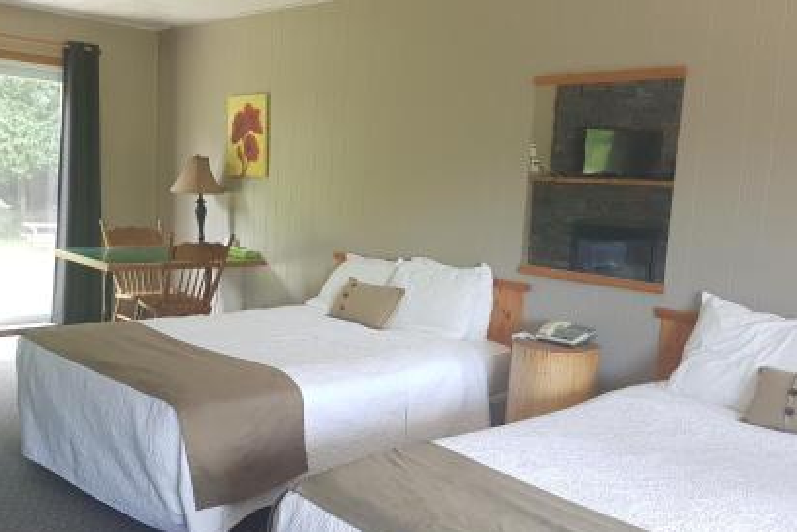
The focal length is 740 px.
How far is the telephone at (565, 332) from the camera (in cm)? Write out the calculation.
Edge pixels: (538, 328), (594, 339)
Physical span across the view: about 24.9 cm
Span in pixels = sqrt((594 - 538)^2 + (339 - 328)^2) = 57 px
Distance = focal length * physical span / span in pixels = 740 * 24.9 / 57 = 323.3 cm
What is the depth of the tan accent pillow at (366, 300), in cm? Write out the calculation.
Edge pixels: (338, 293), (395, 311)
Physical span across the view: about 31.1 cm
Span in pixels = sqrt((395 - 338)^2 + (311 - 293)^2) = 60 px
Distance = focal length * physical span / span in pixels = 740 * 31.1 / 60 = 383.6 cm
